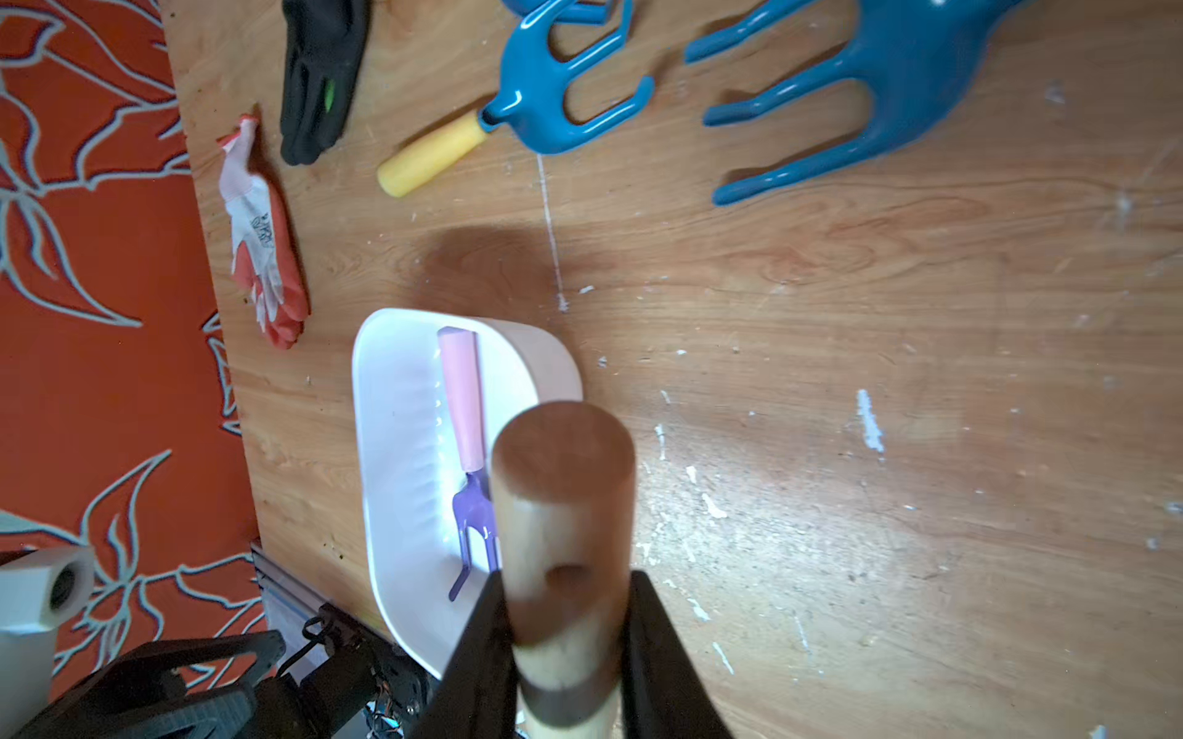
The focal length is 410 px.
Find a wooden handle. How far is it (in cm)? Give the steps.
Location: (569, 581)
Endpoints: (502, 570), (628, 570)
Size in the image = 628 − 502 = 126 px
Actual size ≈ 2.0 cm
Distance = focal length × actual size ÷ size in the image = 410 × 2.0 ÷ 126 = 6.5 cm
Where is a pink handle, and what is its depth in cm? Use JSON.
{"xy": [458, 342], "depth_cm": 29.6}
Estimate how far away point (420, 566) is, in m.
0.34
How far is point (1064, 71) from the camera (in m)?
0.14
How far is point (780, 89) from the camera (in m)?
0.18
